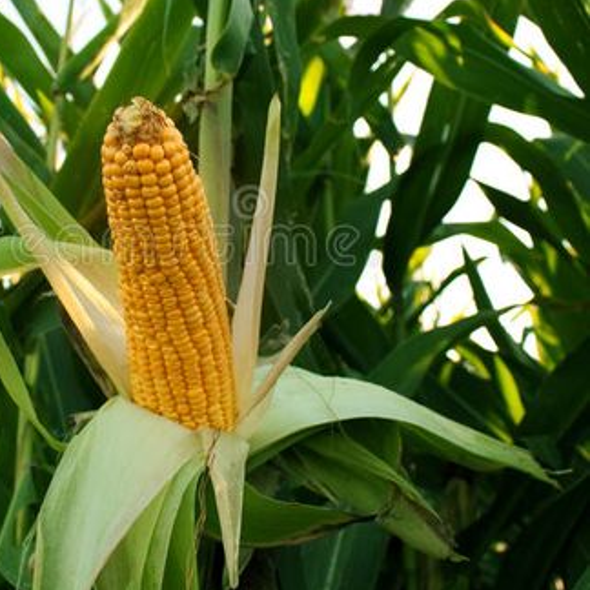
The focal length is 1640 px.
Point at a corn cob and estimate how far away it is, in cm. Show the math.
Pixel: (168, 270)
Edges: (135, 99), (197, 427)
Size in pixels = sqrt((197 - 135)**2 + (427 - 99)**2) = 334 px
Physical size ~ 17.0 cm
Distance from the camera = focal length * physical size / size in pixels = 1640 * 17.0 / 334 = 83.5 cm
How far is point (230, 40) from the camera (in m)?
0.971
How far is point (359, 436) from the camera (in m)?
0.894
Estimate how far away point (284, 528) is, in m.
0.850
